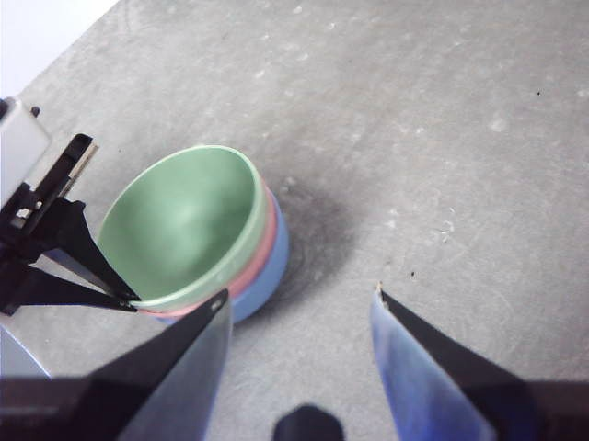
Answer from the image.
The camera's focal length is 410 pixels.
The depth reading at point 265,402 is 34 cm.
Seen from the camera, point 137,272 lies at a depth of 36 cm.
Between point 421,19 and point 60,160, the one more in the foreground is point 60,160.
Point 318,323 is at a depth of 36 cm.
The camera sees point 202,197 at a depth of 39 cm.
